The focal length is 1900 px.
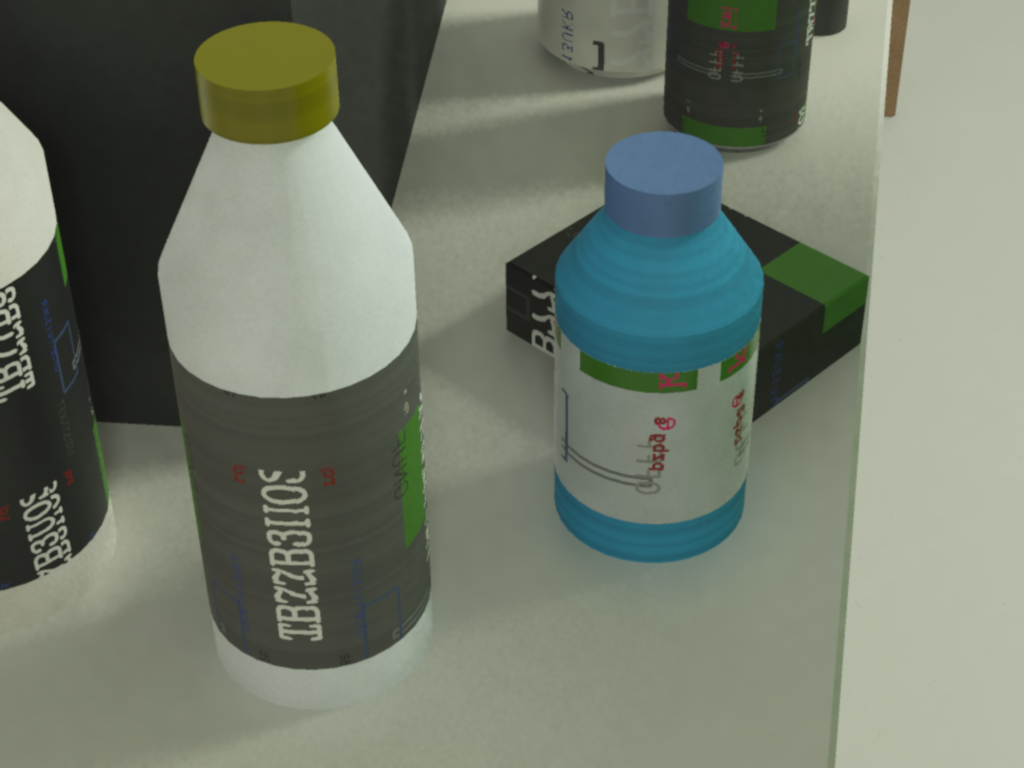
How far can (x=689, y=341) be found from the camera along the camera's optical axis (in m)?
0.483

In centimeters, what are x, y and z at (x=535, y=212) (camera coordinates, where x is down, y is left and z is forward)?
(-6.0, -0.8, 66.9)

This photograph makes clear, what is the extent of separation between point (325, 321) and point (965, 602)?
1294 millimetres

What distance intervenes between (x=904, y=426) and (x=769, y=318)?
4.154 feet

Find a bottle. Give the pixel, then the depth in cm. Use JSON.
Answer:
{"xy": [298, 383], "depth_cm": 42.3}

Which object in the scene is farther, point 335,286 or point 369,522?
point 369,522

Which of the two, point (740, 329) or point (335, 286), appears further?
point (740, 329)

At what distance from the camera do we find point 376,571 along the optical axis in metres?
0.467

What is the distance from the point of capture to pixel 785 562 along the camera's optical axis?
0.531 m

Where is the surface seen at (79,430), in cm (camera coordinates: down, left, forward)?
(1.2, 11.4, 50.0)

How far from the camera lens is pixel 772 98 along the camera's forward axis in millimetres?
682

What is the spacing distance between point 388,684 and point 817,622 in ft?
0.384

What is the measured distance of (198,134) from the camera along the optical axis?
513 mm

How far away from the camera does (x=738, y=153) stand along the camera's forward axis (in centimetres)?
69.8

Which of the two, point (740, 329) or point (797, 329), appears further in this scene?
point (797, 329)

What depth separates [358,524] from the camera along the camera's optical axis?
0.455m

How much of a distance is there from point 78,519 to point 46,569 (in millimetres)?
16

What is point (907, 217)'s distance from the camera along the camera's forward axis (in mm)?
2079
